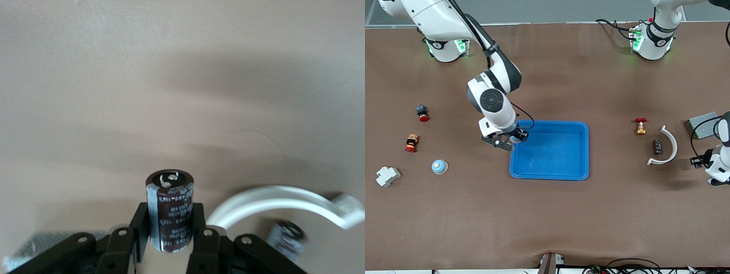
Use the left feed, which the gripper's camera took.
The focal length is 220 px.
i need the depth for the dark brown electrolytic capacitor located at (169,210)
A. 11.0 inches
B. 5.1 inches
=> B
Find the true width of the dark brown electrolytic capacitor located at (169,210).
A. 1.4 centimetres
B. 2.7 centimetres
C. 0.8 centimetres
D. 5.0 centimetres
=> B
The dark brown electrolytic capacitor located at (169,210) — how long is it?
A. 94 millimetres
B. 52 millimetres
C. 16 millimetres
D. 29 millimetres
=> B
